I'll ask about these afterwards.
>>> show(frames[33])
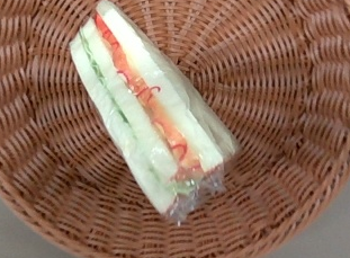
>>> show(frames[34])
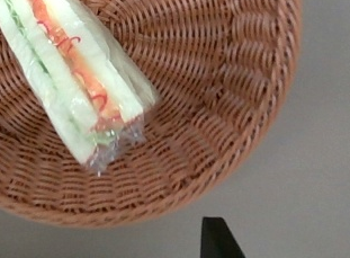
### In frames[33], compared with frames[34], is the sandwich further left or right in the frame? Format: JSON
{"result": "right"}

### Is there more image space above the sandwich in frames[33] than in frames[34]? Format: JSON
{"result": "yes"}

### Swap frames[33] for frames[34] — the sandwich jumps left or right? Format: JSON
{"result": "left"}

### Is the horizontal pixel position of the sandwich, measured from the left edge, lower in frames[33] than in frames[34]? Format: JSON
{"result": "no"}

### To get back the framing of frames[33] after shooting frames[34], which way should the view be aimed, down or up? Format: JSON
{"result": "up"}

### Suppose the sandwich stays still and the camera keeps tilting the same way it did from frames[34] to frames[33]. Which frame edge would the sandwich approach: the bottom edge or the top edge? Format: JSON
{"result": "the bottom edge"}

